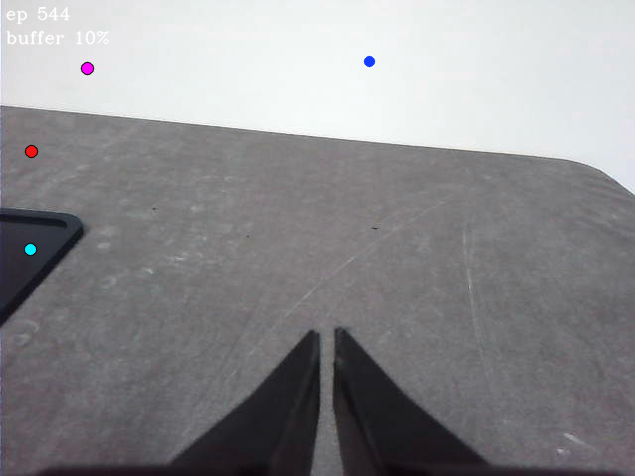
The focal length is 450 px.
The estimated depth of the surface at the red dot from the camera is 546mm.
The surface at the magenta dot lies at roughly 651mm from the camera.
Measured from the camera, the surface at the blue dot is 645mm away.
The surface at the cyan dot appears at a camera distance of 368mm.
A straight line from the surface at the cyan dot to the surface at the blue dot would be 487mm long.
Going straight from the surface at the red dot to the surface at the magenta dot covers 175mm.
